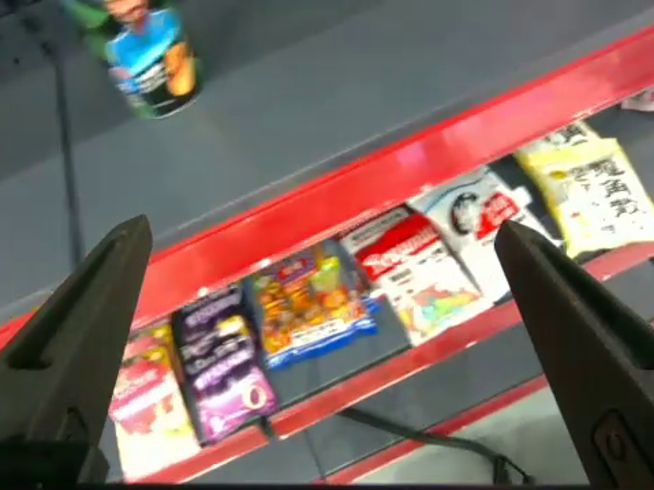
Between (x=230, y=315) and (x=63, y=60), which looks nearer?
(x=63, y=60)

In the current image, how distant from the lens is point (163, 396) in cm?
61.4

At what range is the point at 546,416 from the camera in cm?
96.0

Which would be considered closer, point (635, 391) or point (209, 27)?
point (635, 391)

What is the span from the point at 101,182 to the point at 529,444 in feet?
3.155

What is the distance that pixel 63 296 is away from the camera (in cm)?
8.6

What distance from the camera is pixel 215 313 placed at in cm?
68.3

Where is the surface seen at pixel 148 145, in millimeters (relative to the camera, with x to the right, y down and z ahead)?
(-136, -75, 329)

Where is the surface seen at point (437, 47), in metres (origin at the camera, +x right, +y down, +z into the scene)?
(0.078, -0.141, 0.329)

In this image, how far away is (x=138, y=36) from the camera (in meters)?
0.300

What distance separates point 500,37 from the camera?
322mm

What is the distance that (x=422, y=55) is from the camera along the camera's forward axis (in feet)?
1.075

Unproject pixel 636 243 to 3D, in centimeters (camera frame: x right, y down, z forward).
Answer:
(43.1, -0.1, 65.9)

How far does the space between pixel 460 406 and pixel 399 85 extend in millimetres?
810

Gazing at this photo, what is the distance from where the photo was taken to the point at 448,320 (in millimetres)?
635

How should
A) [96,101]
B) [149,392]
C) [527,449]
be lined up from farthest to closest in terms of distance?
[527,449], [149,392], [96,101]

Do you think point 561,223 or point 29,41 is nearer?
point 29,41

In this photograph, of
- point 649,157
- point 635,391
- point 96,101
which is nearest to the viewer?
point 635,391

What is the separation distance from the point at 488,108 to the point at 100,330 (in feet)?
0.898

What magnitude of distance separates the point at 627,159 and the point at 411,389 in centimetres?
58.2

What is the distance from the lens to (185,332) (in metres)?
0.682

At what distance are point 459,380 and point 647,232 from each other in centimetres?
47.4

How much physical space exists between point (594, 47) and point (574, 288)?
0.877ft
